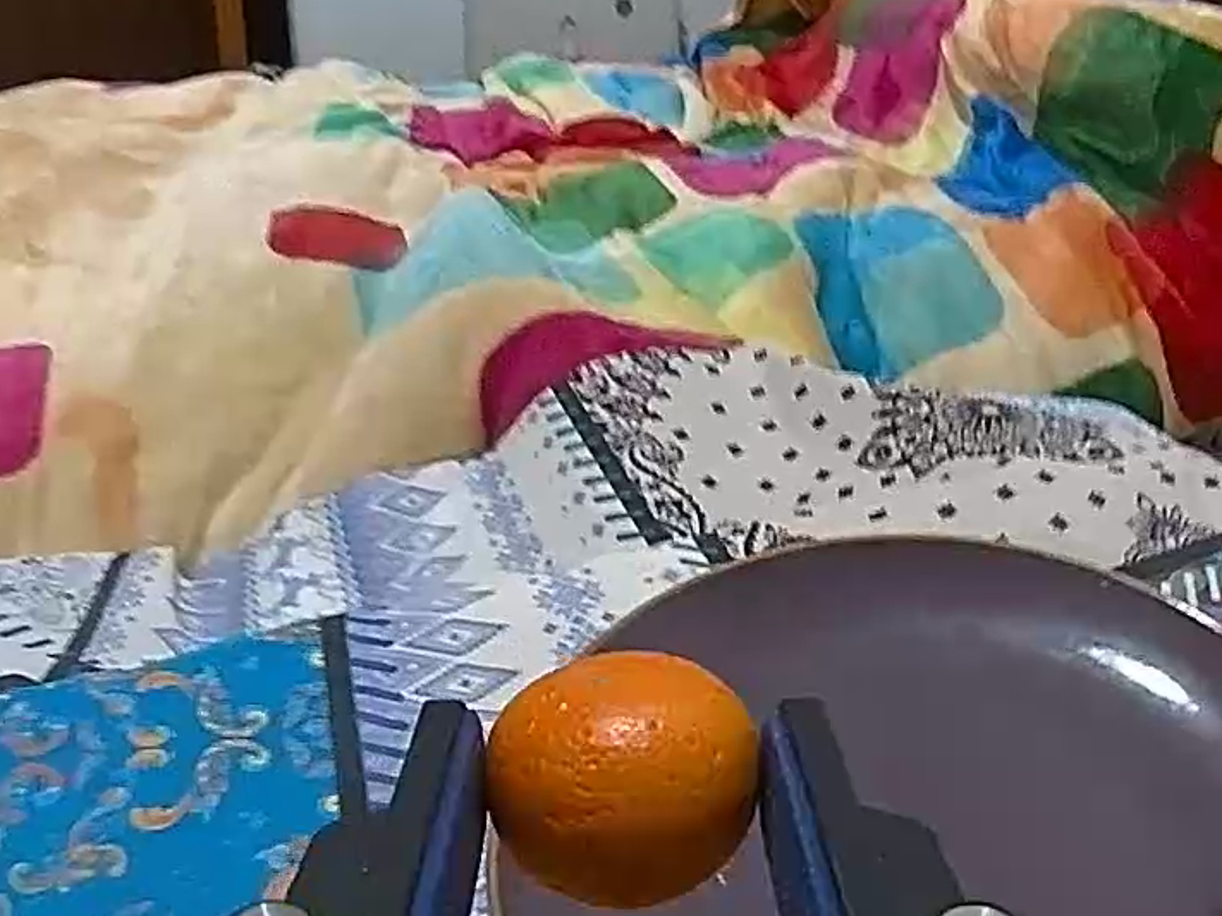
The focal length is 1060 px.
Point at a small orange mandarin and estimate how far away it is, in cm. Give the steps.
Location: (628, 755)
Edge pixels: (622, 652), (622, 908)
Span in pixels = 908 − 652 = 256 px
True span ≈ 2.9 cm
Depth = focal length × true span / span in pixels = 1060 × 2.9 / 256 = 12.0 cm
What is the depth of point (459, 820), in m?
0.10
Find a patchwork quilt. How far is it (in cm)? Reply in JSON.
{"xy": [45, 320], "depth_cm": 49.9}
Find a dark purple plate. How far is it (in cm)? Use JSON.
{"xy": [1116, 779], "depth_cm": 22.3}
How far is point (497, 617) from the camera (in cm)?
29.2
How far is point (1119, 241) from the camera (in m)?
0.60
